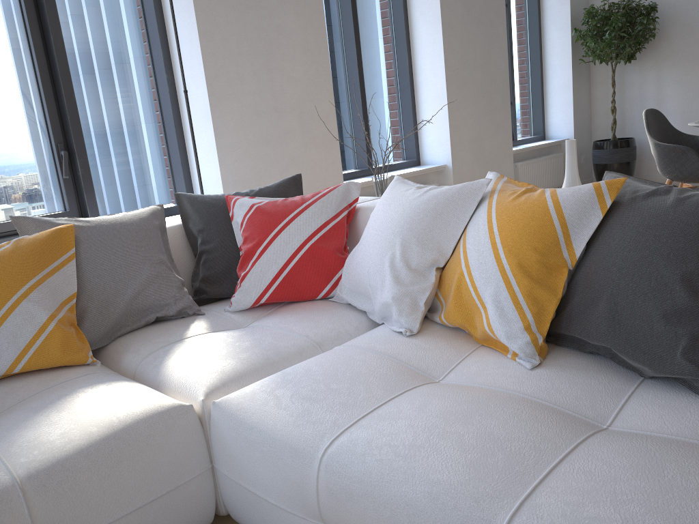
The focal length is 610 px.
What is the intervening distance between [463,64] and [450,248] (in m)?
3.89

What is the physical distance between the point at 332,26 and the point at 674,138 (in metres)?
2.77

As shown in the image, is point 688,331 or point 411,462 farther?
point 688,331

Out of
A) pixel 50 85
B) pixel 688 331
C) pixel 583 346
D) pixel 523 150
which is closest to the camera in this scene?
pixel 688 331

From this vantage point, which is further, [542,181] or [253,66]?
[542,181]

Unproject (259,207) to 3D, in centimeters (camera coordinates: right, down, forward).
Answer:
(-33, -20, 224)

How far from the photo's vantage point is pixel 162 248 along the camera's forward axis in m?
2.20

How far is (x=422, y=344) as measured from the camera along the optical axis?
164cm

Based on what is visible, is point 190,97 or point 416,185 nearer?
point 416,185

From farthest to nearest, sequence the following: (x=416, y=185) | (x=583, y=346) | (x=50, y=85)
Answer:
(x=50, y=85) > (x=416, y=185) > (x=583, y=346)

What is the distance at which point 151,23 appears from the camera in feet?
12.0

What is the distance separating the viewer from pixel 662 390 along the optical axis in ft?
4.10

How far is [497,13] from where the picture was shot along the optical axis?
549 centimetres

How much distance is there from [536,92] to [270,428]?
6.40 m

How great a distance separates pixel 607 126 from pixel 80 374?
662 cm

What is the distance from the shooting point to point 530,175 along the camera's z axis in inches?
244

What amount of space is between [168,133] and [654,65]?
5228 mm

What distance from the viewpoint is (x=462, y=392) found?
1.34 metres

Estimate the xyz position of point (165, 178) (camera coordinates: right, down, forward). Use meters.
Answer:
(-1.17, -0.53, 3.85)

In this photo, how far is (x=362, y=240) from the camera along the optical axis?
198 centimetres

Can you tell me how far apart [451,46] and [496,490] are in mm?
4641

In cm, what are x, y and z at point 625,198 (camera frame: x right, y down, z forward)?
(67, -15, 146)

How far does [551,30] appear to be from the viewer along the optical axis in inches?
261
